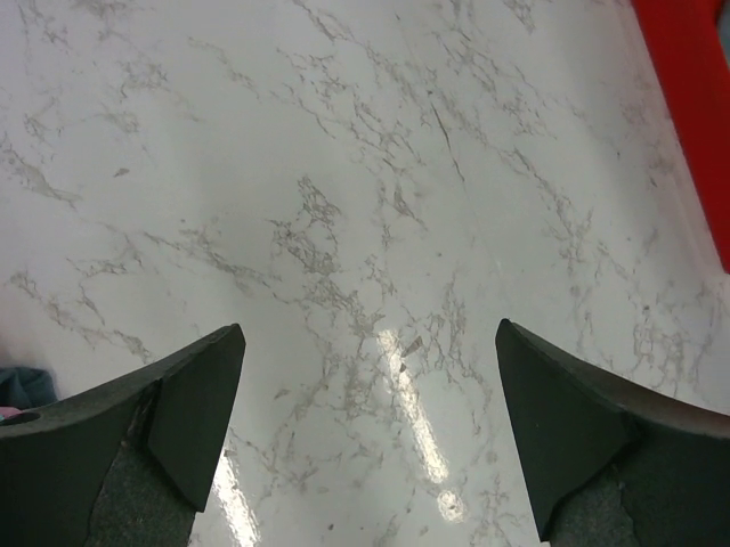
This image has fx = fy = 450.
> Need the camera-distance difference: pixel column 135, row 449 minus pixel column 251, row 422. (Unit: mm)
-294 millimeters
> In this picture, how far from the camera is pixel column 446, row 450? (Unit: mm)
421 millimeters
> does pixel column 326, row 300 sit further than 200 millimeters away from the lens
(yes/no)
yes
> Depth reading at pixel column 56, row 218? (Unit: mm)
350 millimeters
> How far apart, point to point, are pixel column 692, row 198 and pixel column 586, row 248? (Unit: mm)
173 millimeters
